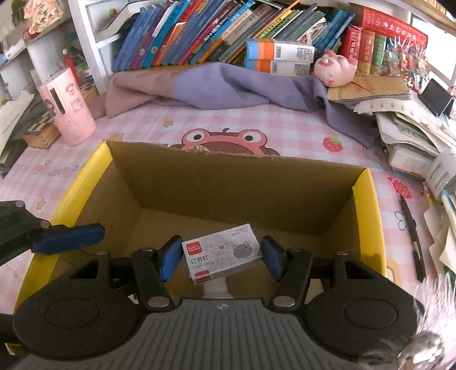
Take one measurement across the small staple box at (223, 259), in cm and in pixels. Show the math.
True span: about 2.9 cm
Endpoints: (216, 232), (228, 275)
Apparent span = sqrt((228 - 216)^2 + (275 - 232)^2) = 45 px
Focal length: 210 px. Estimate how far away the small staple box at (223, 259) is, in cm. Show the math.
Distance = focal length * true span / apparent span = 210 * 2.9 / 45 = 13.5 cm
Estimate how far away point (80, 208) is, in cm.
16.0
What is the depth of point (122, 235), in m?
0.232
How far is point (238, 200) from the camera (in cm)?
20.7
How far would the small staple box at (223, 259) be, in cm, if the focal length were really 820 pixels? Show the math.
Distance = focal length * true span / apparent span = 820 * 2.9 / 45 = 52.8 cm
